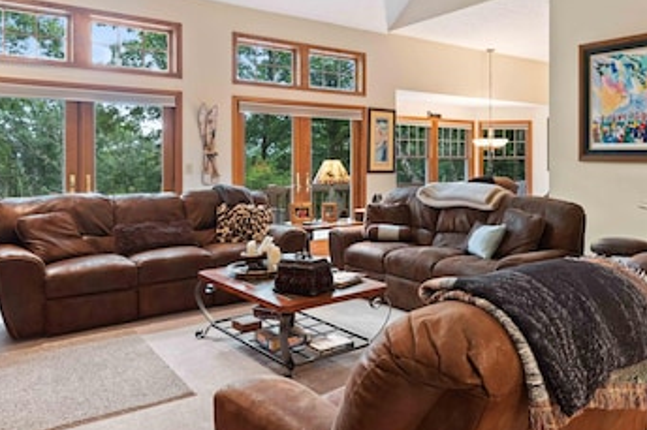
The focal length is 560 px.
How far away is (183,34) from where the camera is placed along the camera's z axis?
625 centimetres

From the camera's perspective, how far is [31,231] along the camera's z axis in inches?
191

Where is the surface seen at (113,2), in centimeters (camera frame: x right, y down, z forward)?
(-208, -216, 588)

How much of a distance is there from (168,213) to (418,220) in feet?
7.77

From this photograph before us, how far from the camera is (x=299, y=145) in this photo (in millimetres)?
7197

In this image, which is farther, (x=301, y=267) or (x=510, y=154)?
(x=510, y=154)

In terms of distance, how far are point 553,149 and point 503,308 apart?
459 centimetres

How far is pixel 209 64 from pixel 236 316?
120 inches

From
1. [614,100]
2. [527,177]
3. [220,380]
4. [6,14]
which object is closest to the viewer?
[220,380]

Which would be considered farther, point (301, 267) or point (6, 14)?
point (6, 14)

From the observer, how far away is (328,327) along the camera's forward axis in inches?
167

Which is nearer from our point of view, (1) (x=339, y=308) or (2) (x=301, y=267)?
(2) (x=301, y=267)

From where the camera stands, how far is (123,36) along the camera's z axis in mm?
6053

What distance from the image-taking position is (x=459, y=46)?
8127mm

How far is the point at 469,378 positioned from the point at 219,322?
3.77 meters

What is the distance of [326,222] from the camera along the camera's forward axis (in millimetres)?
6511

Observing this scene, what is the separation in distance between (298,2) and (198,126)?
189 cm

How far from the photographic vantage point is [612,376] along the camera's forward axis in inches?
45.7

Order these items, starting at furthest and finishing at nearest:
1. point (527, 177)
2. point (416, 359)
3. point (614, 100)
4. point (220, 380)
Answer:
point (527, 177) > point (614, 100) > point (220, 380) > point (416, 359)

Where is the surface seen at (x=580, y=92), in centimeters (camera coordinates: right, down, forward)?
(237, -113, 481)

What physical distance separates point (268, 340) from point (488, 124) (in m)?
7.32

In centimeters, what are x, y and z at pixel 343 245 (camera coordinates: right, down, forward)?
(23, 29, 572)

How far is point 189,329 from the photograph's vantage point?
176 inches
